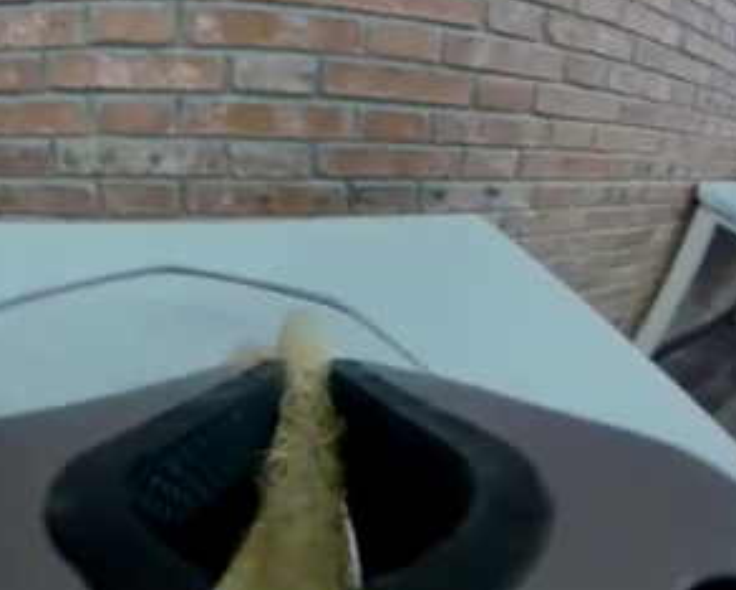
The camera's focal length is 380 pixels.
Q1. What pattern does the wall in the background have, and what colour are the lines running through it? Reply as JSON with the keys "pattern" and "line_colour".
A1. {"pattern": "staggered rows of rectangular blocks", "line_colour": "grey"}

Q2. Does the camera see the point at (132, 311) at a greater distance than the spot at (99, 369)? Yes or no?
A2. yes

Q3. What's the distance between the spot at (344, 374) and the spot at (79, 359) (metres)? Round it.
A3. about 0.24m

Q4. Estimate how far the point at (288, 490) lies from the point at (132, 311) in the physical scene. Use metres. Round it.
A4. about 0.26m

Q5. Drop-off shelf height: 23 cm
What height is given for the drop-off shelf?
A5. 23 cm

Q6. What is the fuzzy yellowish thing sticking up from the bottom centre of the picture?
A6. It looks like a narrow, fuzzy-textured finger or tip belonging to the gripper, though its exact material isn't clear.

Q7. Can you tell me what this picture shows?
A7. A close-up from a gripper camera shows a dark opening with a fuzzy yellowish piece in front of a pale tabletop, with a brick wall behind.

